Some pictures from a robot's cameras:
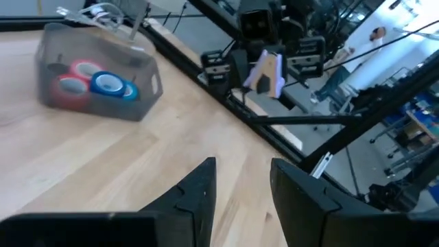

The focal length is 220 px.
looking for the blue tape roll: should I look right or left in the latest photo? left
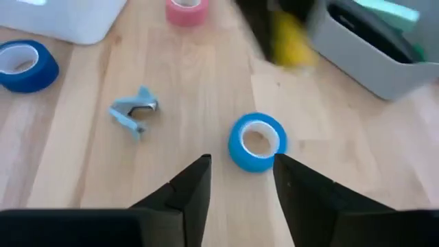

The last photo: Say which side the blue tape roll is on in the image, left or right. left
